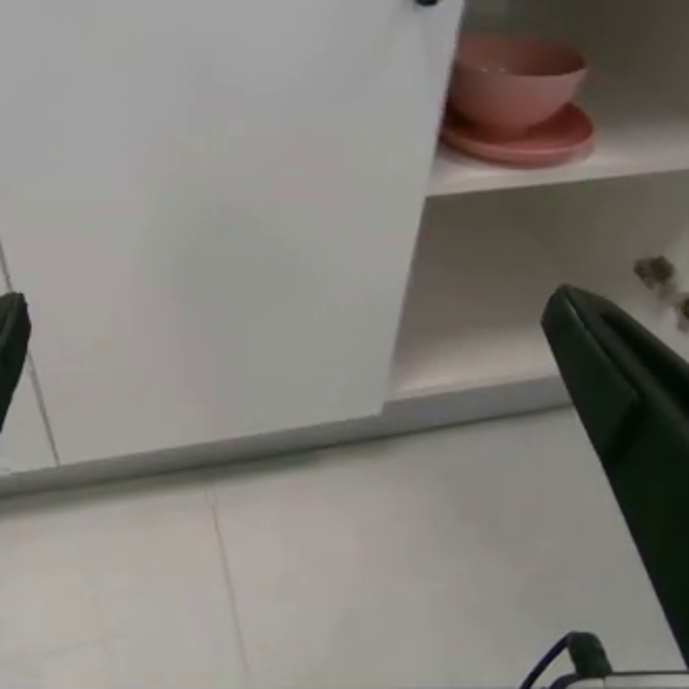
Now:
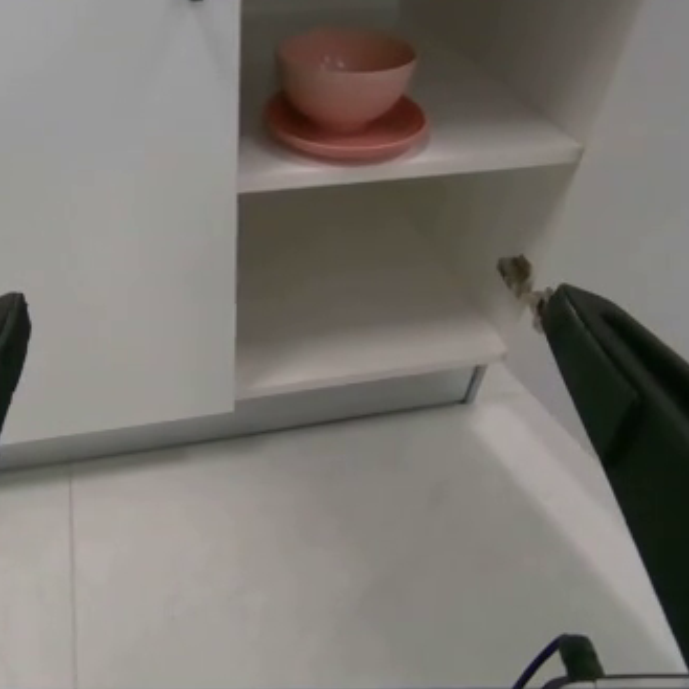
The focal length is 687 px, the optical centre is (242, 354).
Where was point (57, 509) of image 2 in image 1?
[204, 514]
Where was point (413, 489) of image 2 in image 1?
[551, 489]
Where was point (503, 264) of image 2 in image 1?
[641, 266]
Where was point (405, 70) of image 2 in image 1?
[576, 76]
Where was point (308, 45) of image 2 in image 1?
[468, 49]
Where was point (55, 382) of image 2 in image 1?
[220, 386]
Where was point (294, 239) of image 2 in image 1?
hidden
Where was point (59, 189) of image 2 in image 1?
[260, 194]
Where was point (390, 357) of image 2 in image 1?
[526, 358]
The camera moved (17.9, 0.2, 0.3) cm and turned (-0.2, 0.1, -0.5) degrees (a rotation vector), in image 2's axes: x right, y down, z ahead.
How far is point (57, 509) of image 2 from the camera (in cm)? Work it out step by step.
In image 1: (204, 514)
Lens distortion: small
With the camera's turn undone = (204, 514) rotated by (0.2, -0.1, 0.5) degrees = (201, 511)
Shift in x = 201 - 57 = 144 px
Pixels from centre = 201 - 242 = -41 px
Depth = (focal length × move right - pixels from centre × move ahead) / shift = (687 × 17.9 - (-41) × 0.3) / 144 = (12297.3 - (-12.3)) / 144 = 12309.6 / 144 = 85.5 cm
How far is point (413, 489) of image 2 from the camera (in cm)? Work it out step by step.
In image 1: (551, 489)
Lens distortion: small
With the camera's turn undone = (551, 489) rotated by (0.2, -0.1, 0.5) degrees = (548, 489)
Shift in x = 548 - 413 = 135 px
Pixels from centre = 548 - 242 = 306 px
Depth = (focal length × move right - pixels from centre × move ahead) / shift = (687 × 17.9 - 306 × 0.3) / 135 = (12297.3 - 91.8) / 135 = 12205.5 / 135 = 90.4 cm
